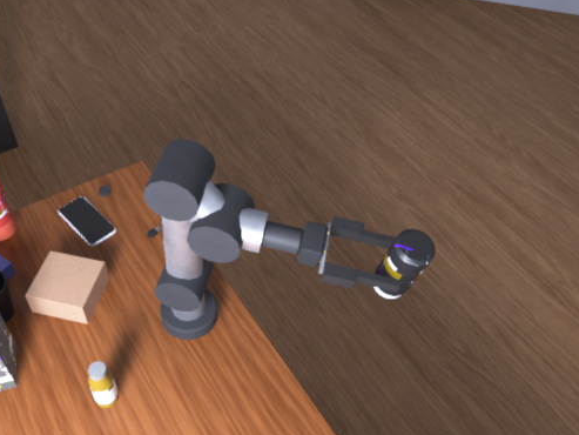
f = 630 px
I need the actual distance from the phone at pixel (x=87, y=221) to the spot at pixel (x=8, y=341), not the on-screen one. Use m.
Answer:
I'd say 0.35 m.
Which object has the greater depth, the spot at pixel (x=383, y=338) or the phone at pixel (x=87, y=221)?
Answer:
The spot at pixel (x=383, y=338) sits farther back.
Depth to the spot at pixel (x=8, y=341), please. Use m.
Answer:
Close to 1.17 m.
